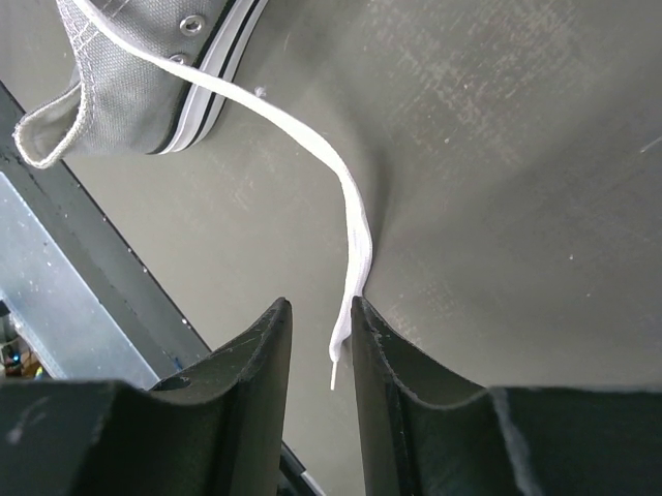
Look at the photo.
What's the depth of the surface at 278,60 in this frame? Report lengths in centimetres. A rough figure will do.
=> 17 centimetres.
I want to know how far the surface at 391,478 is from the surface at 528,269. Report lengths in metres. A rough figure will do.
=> 0.11 metres.
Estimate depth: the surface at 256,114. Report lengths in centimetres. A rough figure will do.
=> 19 centimetres.
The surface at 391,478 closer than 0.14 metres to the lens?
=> Yes.
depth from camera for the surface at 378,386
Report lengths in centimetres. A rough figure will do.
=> 8 centimetres.
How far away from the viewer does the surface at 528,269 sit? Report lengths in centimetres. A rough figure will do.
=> 15 centimetres.
